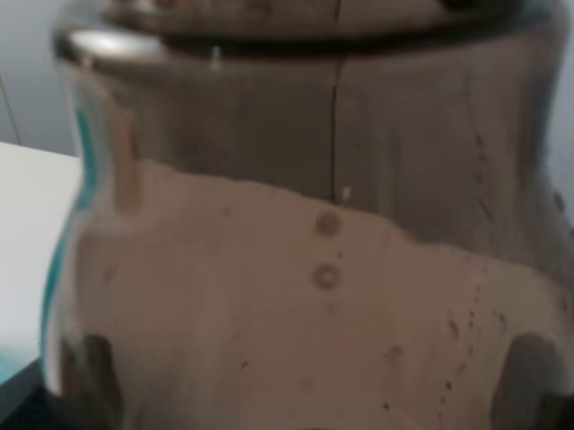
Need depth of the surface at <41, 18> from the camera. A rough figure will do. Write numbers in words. Fifty-five centimetres.
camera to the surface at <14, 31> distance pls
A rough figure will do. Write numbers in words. Fifty-seven centimetres.
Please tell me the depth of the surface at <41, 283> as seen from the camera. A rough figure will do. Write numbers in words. Thirty-two centimetres.
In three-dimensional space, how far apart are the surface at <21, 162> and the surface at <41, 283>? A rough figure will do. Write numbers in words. Eighteen centimetres.
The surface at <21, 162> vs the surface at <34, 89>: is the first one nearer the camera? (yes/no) Yes.
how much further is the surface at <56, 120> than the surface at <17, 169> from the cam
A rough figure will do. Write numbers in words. Eighteen centimetres.
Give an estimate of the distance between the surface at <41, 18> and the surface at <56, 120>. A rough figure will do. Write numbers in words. Eleven centimetres.
